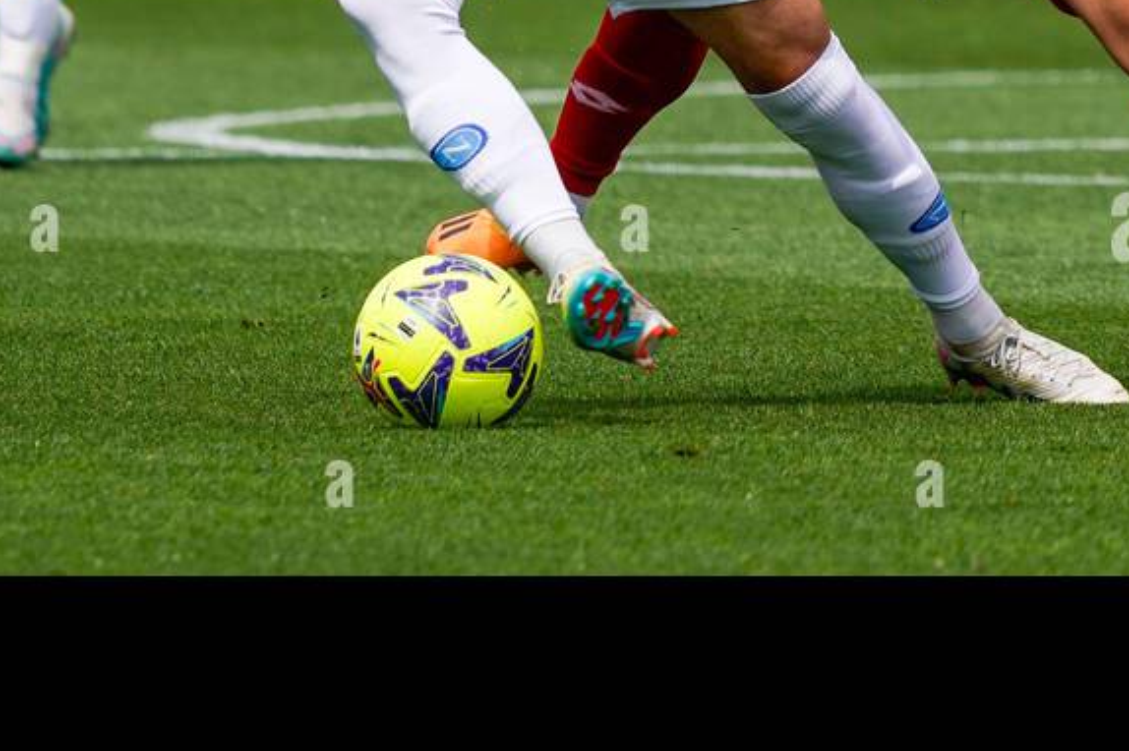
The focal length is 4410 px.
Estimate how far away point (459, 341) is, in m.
6.645
